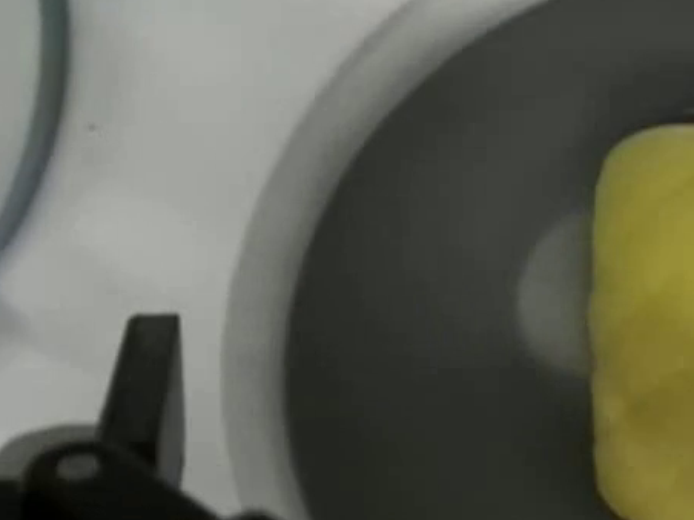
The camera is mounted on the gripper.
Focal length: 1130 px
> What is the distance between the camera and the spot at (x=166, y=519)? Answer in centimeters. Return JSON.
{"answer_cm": 10}
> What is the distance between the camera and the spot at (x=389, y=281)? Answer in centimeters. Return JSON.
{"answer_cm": 21}
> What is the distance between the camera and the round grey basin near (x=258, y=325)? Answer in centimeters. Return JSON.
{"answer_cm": 20}
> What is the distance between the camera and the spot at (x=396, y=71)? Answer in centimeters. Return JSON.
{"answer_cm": 20}
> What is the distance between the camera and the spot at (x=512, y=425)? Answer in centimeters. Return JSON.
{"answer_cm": 21}
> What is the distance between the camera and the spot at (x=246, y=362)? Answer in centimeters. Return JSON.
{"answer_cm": 20}
